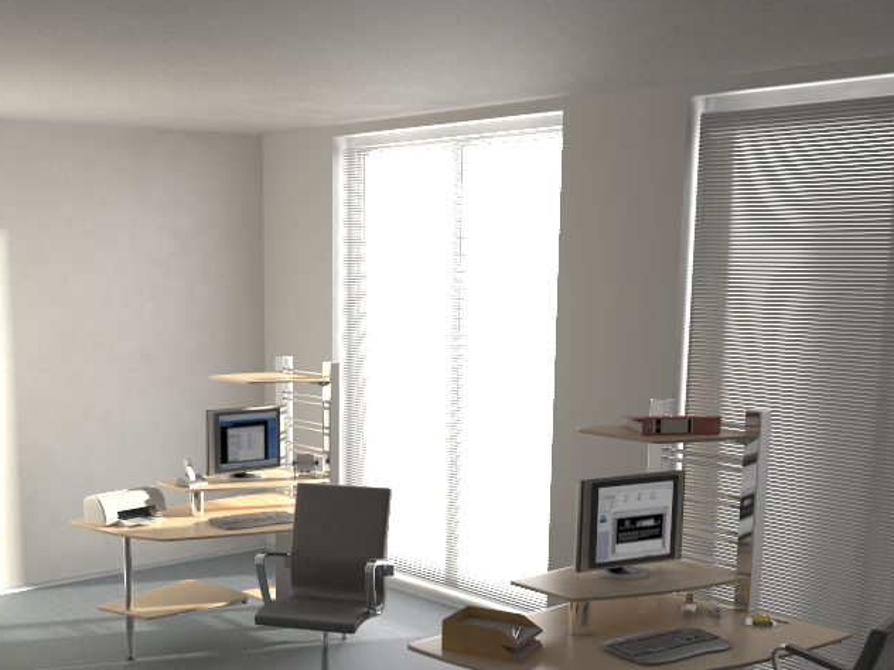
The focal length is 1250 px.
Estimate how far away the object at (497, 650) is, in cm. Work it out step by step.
Opposite edges: (441, 646), (540, 648)
Physical size ≈ 36.8 cm
Apparent size = √((540 − 441)² + (648 − 646)²) = 99 px
Depth = focal length × physical size / apparent size = 1250 × 36.8 / 99 = 464.6 cm
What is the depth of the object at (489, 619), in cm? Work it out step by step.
Opposite edges: (442, 621), (539, 634)
Physical size ≈ 36.4 cm
Apparent size = √((539 − 442)² + (634 − 621)²) = 98 px
Depth = focal length × physical size / apparent size = 1250 × 36.4 / 98 = 464.3 cm
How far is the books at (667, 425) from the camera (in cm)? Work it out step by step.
Opposite edges: (626, 424), (721, 424)
Physical size ≈ 38.5 cm
Apparent size = 721 − 626 = 95 px
Depth = focal length × physical size / apparent size = 1250 × 38.5 / 95 = 506.6 cm
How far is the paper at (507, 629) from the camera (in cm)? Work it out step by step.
Opposite edges: (459, 622), (538, 634)
Physical size ≈ 29.9 cm
Apparent size = √((538 − 459)² + (634 − 622)²) = 80 px
Depth = focal length × physical size / apparent size = 1250 × 29.9 / 80 = 467.2 cm
